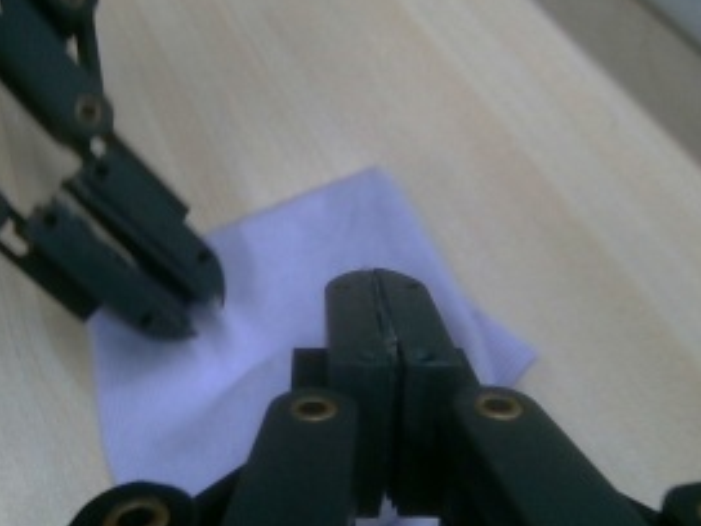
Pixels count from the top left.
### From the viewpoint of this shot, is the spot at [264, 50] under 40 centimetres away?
Yes

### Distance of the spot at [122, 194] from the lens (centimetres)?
11

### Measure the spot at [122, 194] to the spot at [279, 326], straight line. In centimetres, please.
5

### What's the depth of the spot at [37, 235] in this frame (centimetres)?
10

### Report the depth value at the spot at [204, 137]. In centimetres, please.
17

